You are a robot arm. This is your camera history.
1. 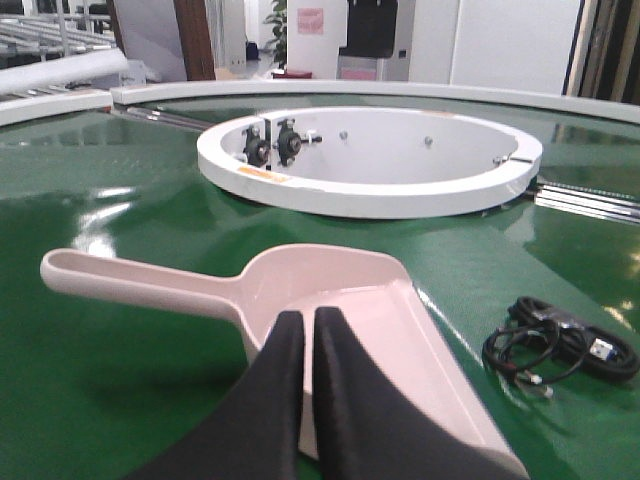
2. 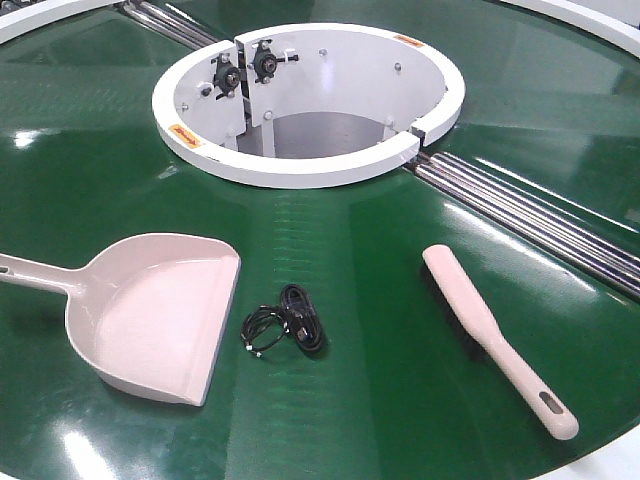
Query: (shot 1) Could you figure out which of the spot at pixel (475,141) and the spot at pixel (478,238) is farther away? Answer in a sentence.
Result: Between the spot at pixel (475,141) and the spot at pixel (478,238), the greater distance from the camera belongs to the spot at pixel (475,141).
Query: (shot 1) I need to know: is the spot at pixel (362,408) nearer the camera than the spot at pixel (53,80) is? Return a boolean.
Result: True
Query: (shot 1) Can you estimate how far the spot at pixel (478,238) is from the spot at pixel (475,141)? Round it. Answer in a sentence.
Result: A straight line from the spot at pixel (475,141) to the spot at pixel (478,238) would be 50 centimeters long.
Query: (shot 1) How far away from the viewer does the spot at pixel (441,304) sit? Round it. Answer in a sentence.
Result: The distance from the camera to the spot at pixel (441,304) is 45 centimeters.
